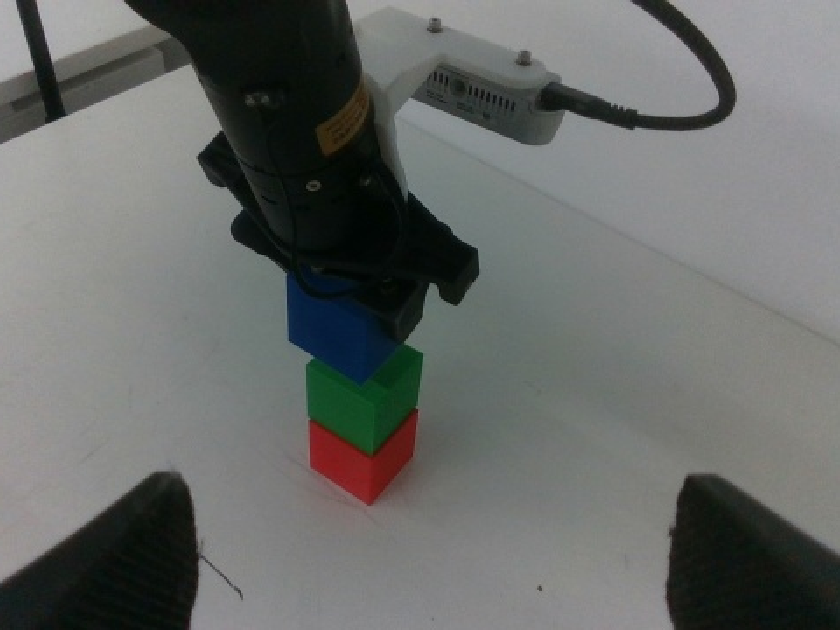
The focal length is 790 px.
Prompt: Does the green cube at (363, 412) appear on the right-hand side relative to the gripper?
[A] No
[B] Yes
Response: [A] No

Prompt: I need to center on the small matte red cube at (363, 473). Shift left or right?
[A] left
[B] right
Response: [A] left

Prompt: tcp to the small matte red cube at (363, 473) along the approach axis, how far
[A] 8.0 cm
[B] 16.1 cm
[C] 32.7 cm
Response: [C] 32.7 cm

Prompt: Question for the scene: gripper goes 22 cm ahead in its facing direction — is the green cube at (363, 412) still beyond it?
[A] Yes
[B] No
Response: [A] Yes

